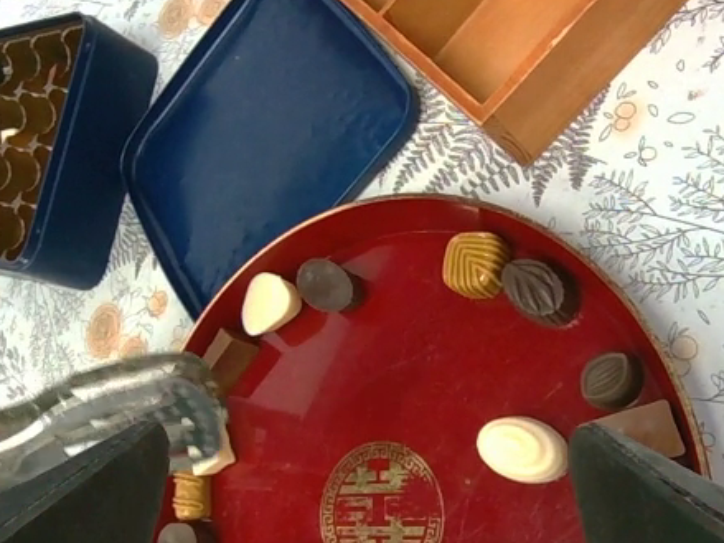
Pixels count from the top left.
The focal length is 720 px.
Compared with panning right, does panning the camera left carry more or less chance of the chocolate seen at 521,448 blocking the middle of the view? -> Less
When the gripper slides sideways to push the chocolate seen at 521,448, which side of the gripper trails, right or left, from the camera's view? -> Left
